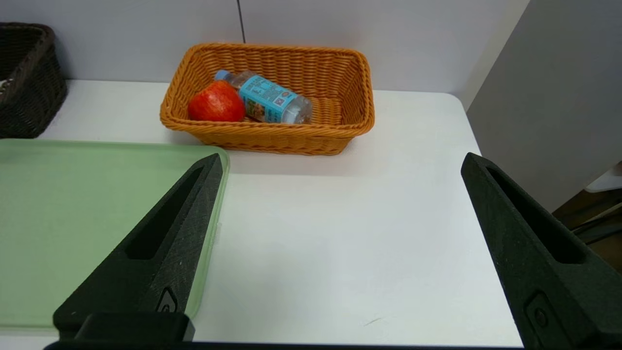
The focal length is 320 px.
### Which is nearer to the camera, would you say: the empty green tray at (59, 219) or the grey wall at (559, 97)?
The empty green tray.

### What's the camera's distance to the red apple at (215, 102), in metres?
0.438 metres.

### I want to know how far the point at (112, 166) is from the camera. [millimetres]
473 millimetres.

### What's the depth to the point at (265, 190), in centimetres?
45.9 centimetres.

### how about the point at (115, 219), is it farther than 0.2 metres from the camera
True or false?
True.

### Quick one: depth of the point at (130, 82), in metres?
0.594 metres.

